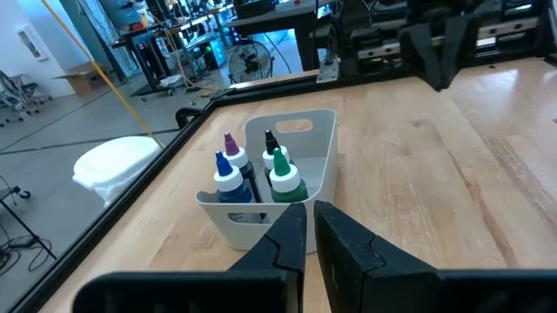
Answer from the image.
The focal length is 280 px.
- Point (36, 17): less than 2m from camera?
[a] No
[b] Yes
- [a] No
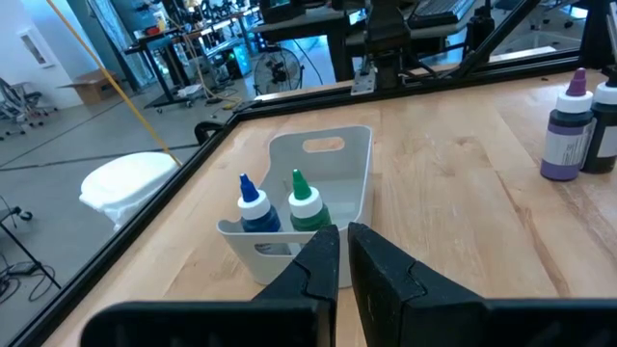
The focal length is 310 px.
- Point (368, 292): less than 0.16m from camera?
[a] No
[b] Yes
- [b] Yes
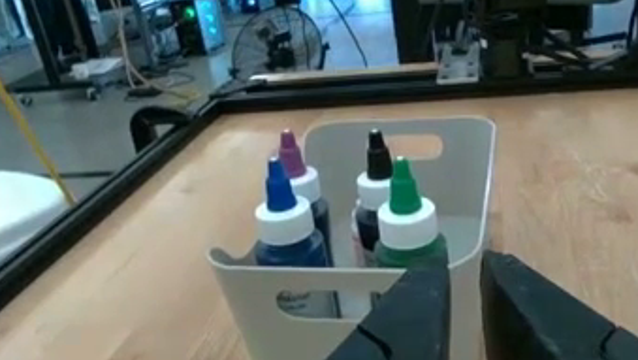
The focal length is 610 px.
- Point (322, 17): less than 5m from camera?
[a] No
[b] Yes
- [b] Yes
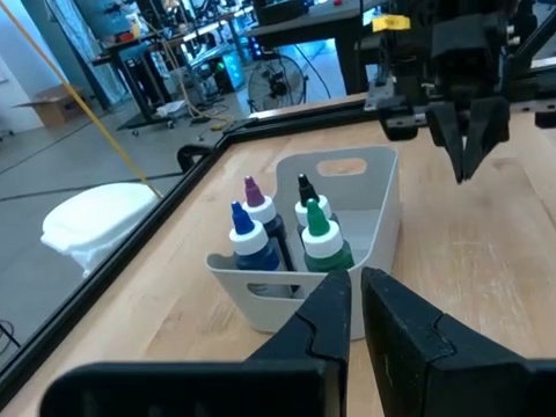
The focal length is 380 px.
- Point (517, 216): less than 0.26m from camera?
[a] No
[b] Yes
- [a] No
